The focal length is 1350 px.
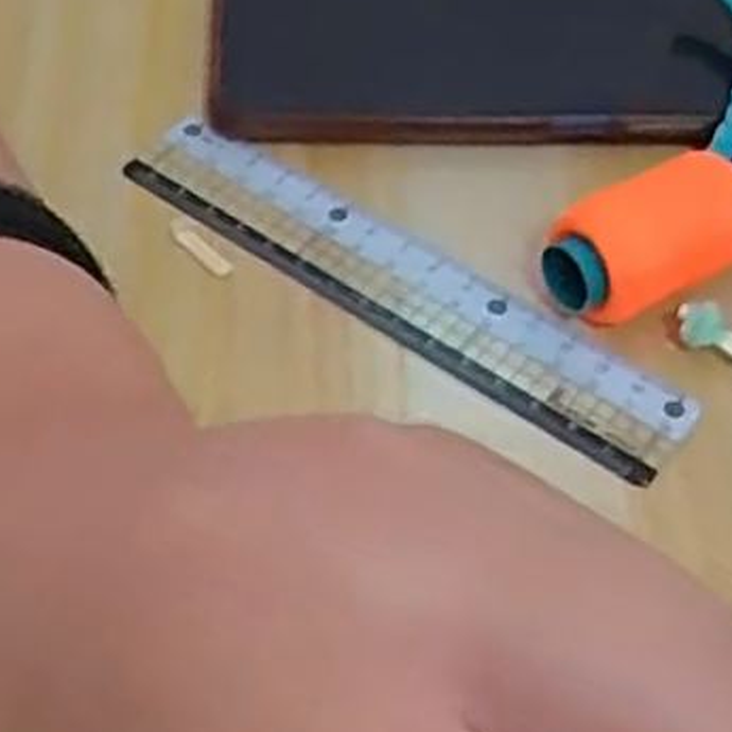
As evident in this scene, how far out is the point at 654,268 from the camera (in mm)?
324

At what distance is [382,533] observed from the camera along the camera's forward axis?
0.124m

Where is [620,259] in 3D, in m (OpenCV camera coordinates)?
(0.060, -0.025, 0.322)

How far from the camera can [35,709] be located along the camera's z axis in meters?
0.134

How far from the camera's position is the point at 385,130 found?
365 millimetres

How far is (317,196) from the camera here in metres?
0.354

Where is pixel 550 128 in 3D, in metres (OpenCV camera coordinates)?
(0.050, -0.065, 0.367)

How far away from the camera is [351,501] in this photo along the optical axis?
0.125m

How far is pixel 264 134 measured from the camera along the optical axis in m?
0.367

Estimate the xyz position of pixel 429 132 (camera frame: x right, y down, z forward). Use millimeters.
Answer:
(17, -63, 365)

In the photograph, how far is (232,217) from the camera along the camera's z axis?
349 millimetres

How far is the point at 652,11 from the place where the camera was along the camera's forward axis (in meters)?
0.404
